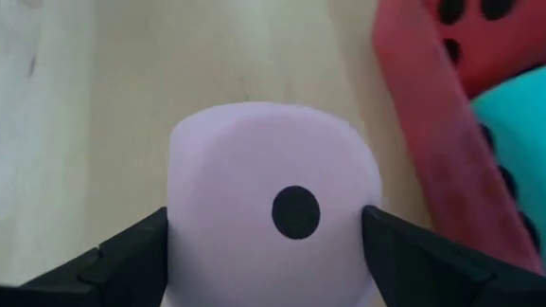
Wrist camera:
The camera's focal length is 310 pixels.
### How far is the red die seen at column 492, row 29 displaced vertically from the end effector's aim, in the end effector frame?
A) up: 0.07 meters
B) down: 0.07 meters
A

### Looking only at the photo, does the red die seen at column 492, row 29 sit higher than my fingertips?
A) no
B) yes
B

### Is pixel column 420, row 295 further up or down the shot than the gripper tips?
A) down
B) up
A

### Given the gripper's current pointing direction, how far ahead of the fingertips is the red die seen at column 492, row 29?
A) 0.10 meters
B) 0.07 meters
B

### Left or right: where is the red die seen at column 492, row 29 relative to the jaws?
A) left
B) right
B

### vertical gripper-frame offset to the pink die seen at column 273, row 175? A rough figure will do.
up: 0.02 meters

